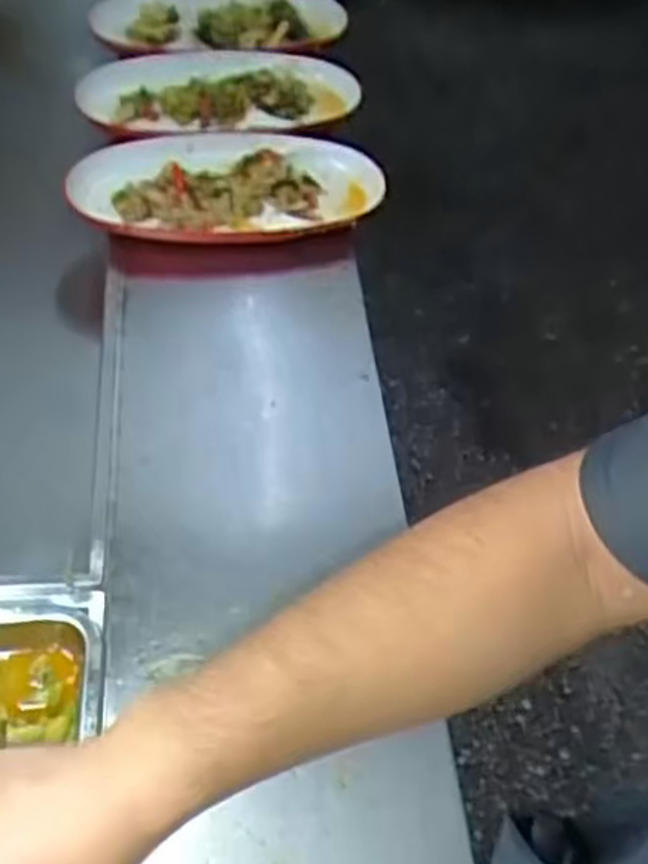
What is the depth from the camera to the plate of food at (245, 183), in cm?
97.7
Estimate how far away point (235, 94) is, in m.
1.016
